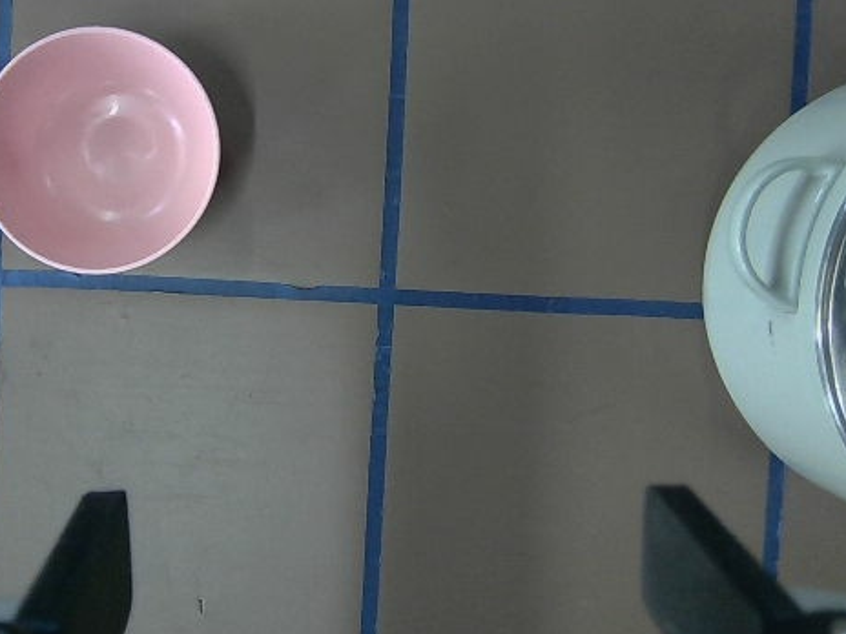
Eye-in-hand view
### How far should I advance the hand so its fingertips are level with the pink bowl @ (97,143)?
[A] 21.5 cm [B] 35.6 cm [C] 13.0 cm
[B] 35.6 cm

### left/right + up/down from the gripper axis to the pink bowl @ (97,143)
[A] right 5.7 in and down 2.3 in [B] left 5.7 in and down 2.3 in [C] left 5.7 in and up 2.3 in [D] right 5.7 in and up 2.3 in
[C] left 5.7 in and up 2.3 in

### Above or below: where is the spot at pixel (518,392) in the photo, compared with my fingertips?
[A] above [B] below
[A] above

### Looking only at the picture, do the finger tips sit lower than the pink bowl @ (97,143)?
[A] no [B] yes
[B] yes

